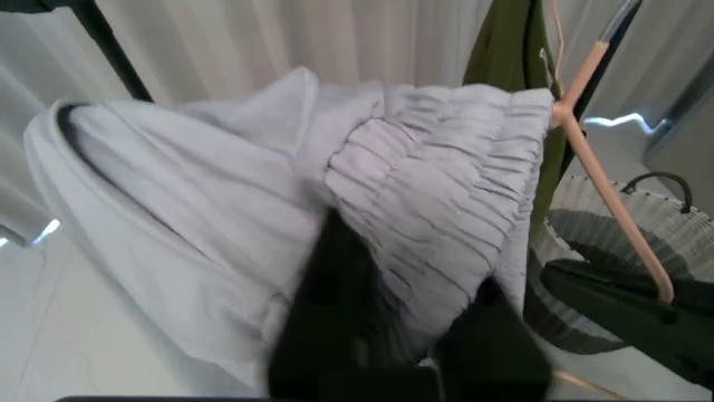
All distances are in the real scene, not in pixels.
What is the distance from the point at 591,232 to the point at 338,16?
1070 millimetres

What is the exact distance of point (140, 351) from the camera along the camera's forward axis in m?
1.255

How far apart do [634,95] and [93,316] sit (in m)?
2.492

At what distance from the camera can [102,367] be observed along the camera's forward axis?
1229mm

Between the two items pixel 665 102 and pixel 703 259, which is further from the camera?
pixel 665 102

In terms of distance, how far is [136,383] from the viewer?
1.192 meters

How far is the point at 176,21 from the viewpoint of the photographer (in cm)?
109.1

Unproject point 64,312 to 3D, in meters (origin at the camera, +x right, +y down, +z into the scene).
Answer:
(-1.107, 0.413, 1.360)

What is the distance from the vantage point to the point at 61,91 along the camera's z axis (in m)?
1.158

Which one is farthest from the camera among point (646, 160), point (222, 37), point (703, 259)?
point (646, 160)

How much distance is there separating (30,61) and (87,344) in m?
0.953

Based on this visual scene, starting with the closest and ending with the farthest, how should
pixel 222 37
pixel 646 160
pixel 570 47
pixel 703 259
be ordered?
pixel 703 259 < pixel 222 37 < pixel 570 47 < pixel 646 160

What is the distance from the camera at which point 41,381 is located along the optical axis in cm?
121.6

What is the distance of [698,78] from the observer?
152.4 centimetres

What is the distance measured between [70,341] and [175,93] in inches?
38.17

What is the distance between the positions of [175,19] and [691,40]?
6.388 feet

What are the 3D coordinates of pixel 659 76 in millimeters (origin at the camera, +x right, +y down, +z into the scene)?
(1355, -566, 1589)

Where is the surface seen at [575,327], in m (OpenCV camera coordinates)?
(0.623, 0.351, 1.015)

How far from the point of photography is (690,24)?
54.93 inches

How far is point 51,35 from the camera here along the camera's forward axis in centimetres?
103.7

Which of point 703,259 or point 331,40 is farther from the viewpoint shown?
point 331,40

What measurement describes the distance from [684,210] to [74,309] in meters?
2.010
